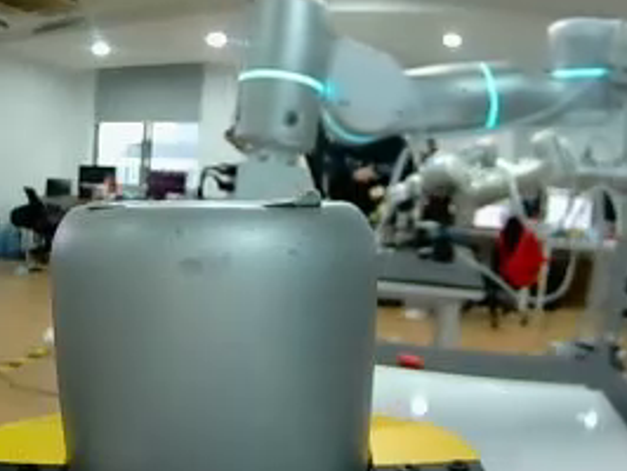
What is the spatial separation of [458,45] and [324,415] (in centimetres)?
494.9

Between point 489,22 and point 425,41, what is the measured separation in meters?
0.72

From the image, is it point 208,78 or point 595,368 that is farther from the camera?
point 208,78

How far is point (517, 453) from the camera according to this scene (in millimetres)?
486

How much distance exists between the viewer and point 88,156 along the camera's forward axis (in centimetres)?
553.8

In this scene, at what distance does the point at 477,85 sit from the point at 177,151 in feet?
16.19

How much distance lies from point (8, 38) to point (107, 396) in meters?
5.71

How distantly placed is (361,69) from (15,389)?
220.0 cm

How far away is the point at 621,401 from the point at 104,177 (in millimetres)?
5519

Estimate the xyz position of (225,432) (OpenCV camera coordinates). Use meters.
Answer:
(-0.012, 0.028, 0.065)

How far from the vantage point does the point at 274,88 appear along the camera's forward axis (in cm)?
52.8

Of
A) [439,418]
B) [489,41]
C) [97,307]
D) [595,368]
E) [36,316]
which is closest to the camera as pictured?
[97,307]

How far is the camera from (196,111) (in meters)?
5.21

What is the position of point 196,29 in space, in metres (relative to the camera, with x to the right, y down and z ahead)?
(-1.087, -2.000, 4.448)

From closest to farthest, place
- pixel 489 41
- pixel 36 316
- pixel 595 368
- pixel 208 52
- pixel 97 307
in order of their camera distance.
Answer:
pixel 97 307 < pixel 595 368 < pixel 36 316 < pixel 489 41 < pixel 208 52

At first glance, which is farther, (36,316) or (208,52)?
(208,52)

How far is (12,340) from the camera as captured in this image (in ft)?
8.35

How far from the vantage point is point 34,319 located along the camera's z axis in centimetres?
299.4

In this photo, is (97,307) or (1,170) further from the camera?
(1,170)

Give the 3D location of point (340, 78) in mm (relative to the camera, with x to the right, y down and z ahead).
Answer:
(35, -183, 569)

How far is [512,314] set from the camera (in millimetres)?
4281

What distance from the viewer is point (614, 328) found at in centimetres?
202.8

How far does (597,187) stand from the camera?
1.81 m
